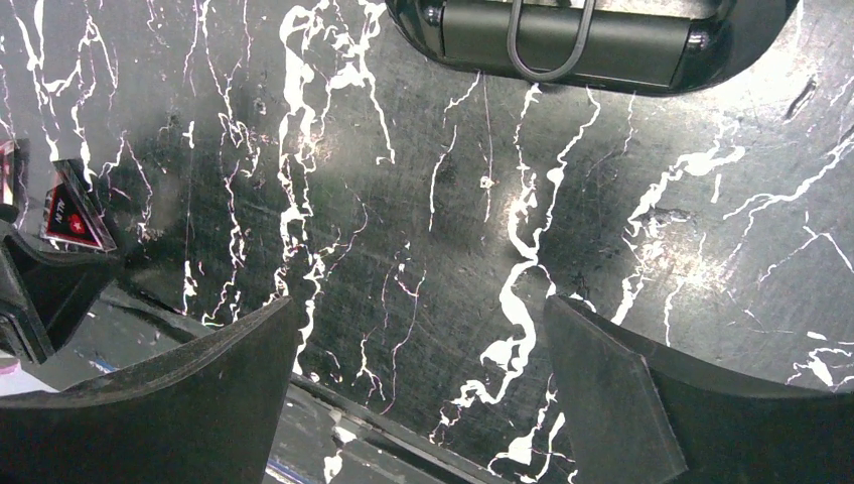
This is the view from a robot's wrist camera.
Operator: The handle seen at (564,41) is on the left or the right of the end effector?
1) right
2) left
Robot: 1
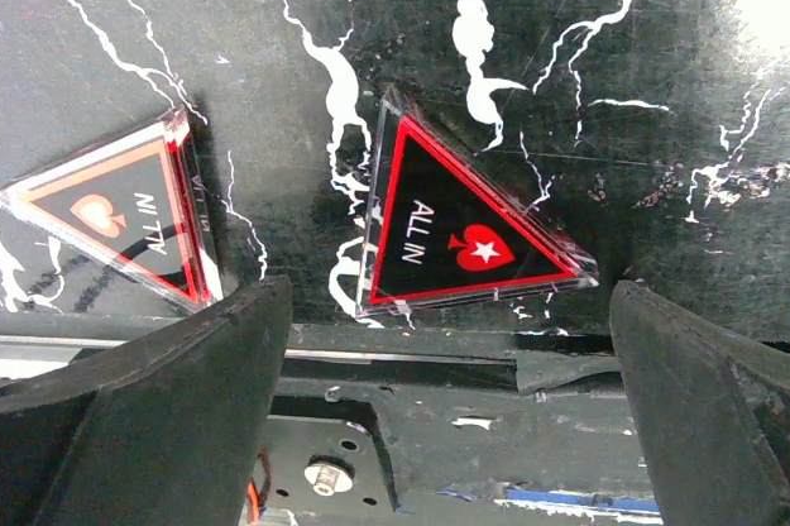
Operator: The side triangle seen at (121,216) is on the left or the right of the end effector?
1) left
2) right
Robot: 1
